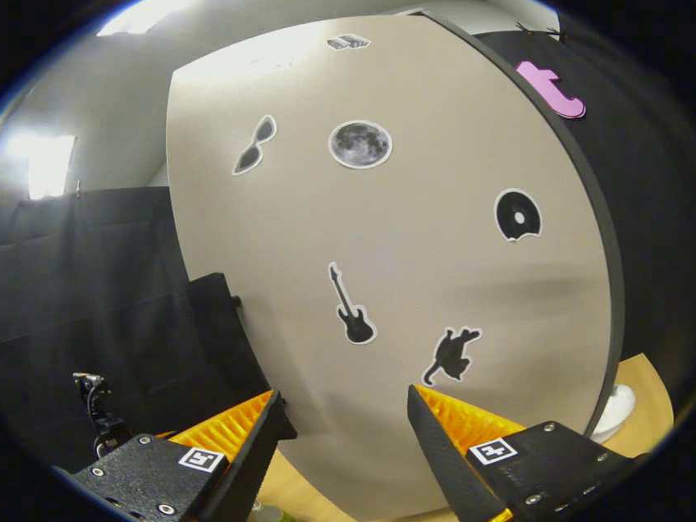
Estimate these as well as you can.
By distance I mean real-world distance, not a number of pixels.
Euclidean distance point [265, 415] to point [244, 408] - 13mm
measured distance point [240, 427] to point [554, 187] - 199mm
3D distance between point [450, 403] and point [222, 431] - 108mm
front-most of point [244, 408], point [222, 431] - point [222, 431]
nearest pick (point [496, 425], point [450, 403]) - point [496, 425]
lens-to-point [265, 415] distance - 104mm
